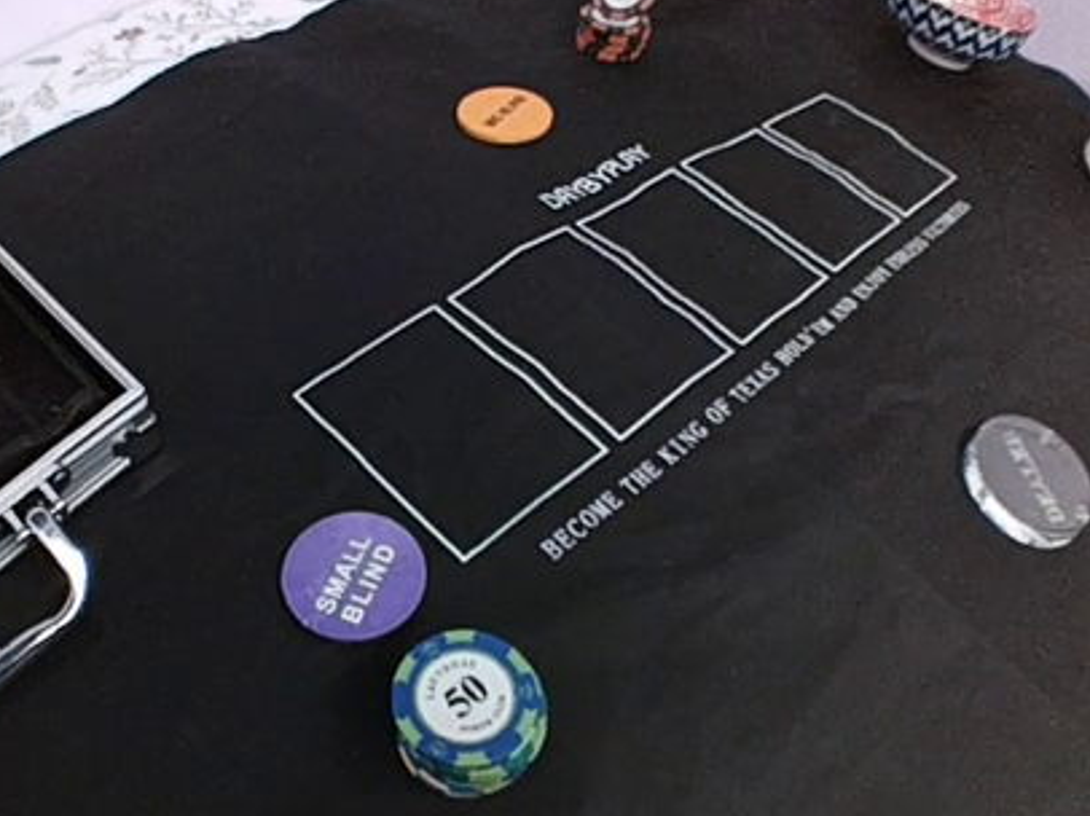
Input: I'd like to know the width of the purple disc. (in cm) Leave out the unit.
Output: 4.6
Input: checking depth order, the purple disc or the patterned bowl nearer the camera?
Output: purple disc
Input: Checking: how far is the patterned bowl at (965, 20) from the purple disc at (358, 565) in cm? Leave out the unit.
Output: 51.3
